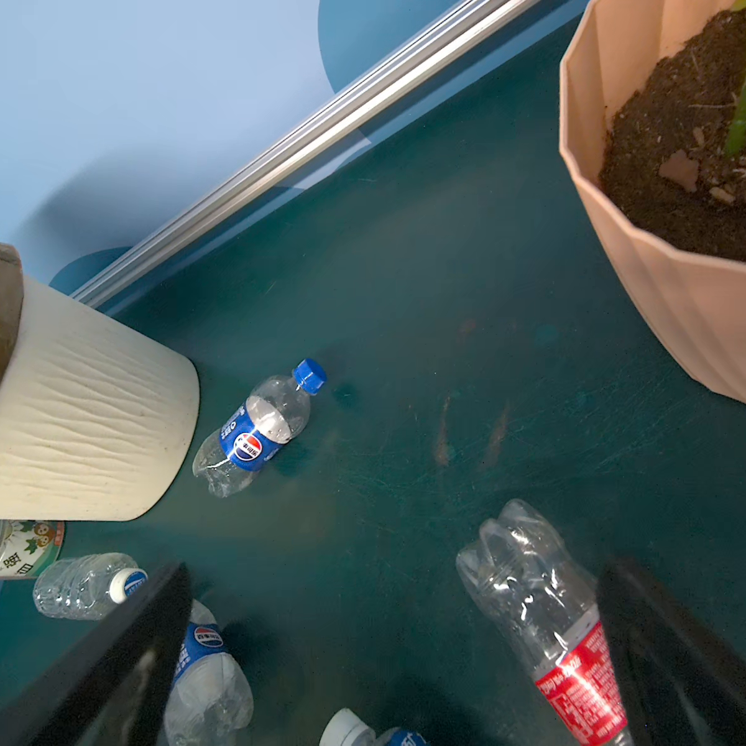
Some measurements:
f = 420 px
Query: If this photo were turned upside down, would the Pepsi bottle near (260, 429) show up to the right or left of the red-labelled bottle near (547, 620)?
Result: right
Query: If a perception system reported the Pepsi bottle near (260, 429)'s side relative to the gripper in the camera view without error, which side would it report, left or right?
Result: left
